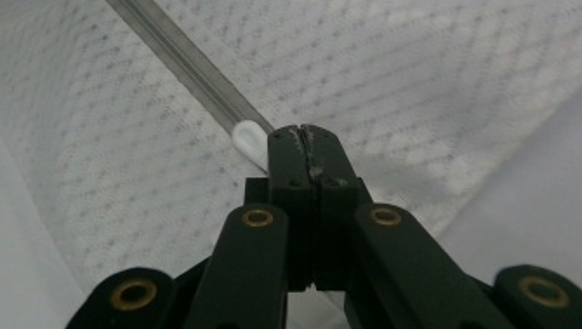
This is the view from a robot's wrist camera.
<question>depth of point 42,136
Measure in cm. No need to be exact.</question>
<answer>15 centimetres</answer>
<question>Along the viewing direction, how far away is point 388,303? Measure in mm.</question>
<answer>56 millimetres</answer>
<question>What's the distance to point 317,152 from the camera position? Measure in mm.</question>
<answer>87 millimetres</answer>
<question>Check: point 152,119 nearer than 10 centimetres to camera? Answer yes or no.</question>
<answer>no</answer>
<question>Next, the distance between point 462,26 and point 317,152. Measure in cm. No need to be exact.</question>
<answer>8 centimetres</answer>
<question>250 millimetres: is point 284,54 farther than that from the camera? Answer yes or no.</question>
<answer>no</answer>
